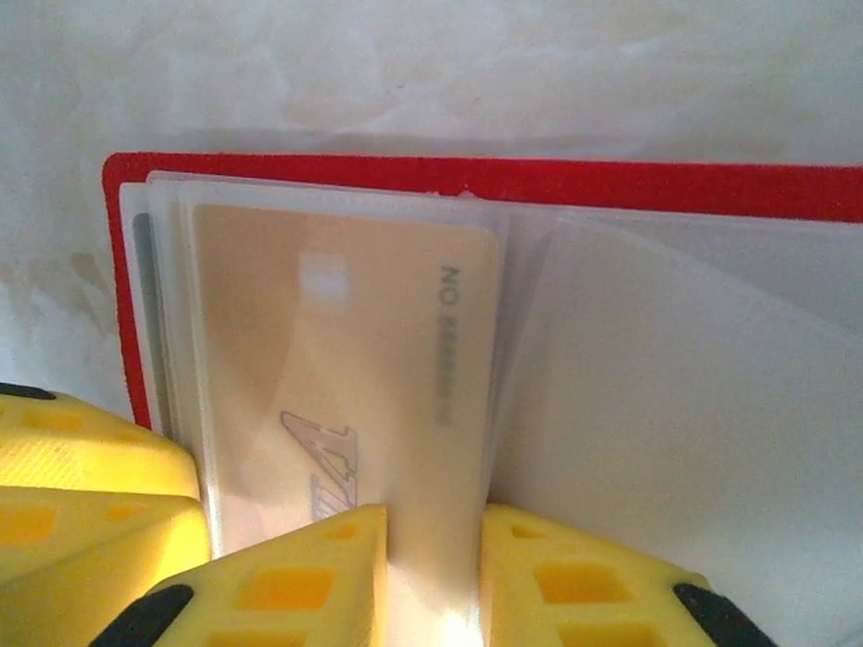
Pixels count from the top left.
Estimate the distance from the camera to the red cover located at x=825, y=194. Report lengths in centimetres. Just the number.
6.2
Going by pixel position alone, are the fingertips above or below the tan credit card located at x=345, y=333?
below
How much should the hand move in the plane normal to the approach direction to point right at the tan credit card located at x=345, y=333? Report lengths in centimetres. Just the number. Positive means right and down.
-1.4, -3.5
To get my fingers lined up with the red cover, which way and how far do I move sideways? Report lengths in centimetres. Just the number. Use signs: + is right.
4.6
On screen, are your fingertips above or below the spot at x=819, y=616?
above
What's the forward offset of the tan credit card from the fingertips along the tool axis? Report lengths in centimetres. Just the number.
0.7
